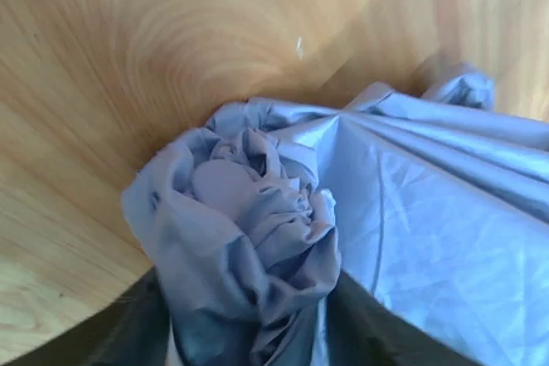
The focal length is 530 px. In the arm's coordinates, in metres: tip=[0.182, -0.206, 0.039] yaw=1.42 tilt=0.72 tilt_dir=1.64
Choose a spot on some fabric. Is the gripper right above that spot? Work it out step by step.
Fabric: at (498, 221)
Spot straight below the gripper: (174, 208)
Gap right in the picture ≈ 0.078 m
Gap up in the picture ≈ -0.001 m
Picture right, in the arm's axes = (cos(yaw), sin(yaw)) = (cos(1.42), sin(1.42)) = (0.150, 0.989)
Picture up, in the arm's axes = (-sin(yaw), cos(yaw)) = (-0.989, 0.150)
Move = gap right × picture right + gap up × picture up = 0.078 × (0.150, 0.989) + (-0.001) × (-0.989, 0.150) = (0.013, 0.077) m
Target = tip + move = (0.182, -0.206) + (0.013, 0.077) = (0.195, -0.129) m
Distance to move = √(0.013² + 0.077²) = 0.078 m
Lined up (within 0.02 m)? 0.078 ≥ 0.02, so no
